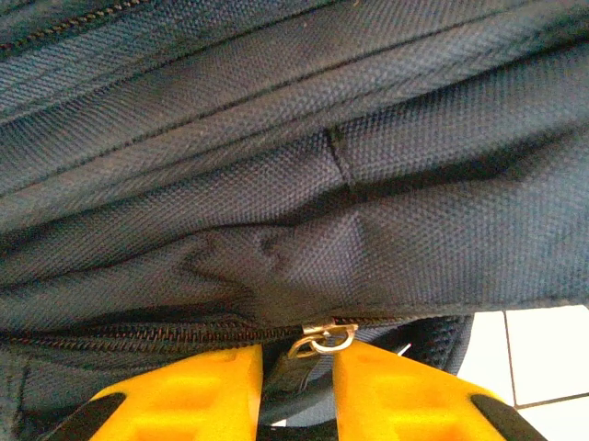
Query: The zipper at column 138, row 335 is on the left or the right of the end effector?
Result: Left
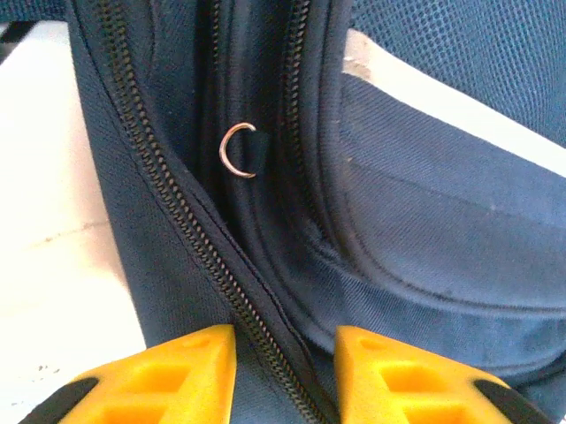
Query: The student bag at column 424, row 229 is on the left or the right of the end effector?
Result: Right
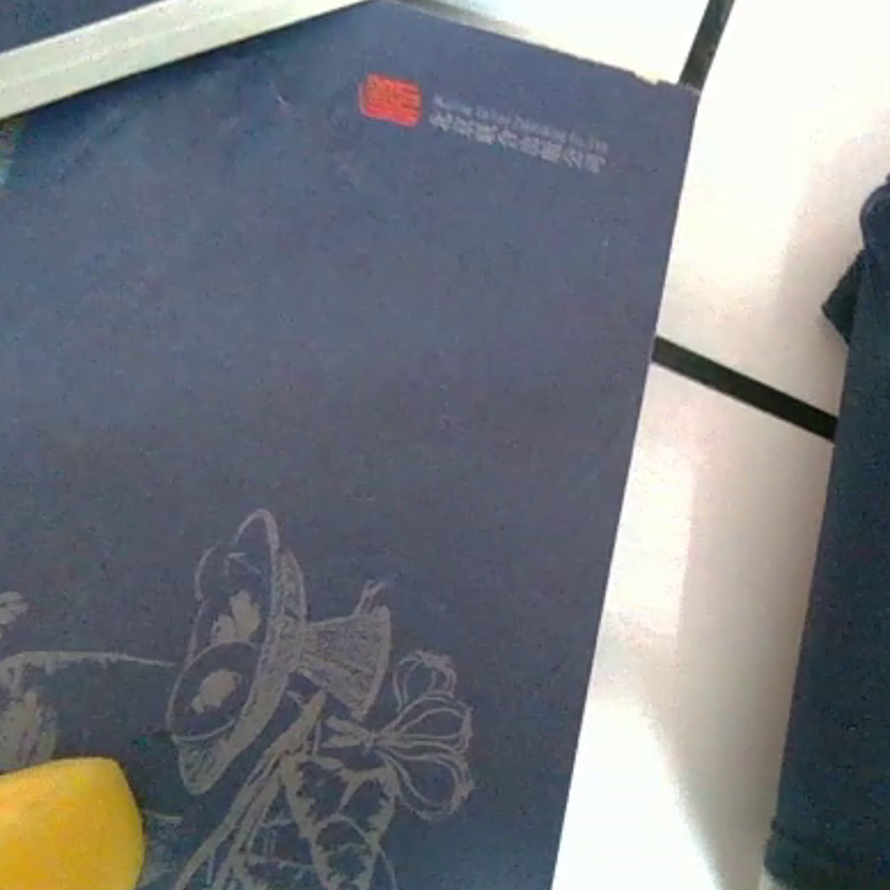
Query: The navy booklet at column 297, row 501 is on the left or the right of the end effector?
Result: Left
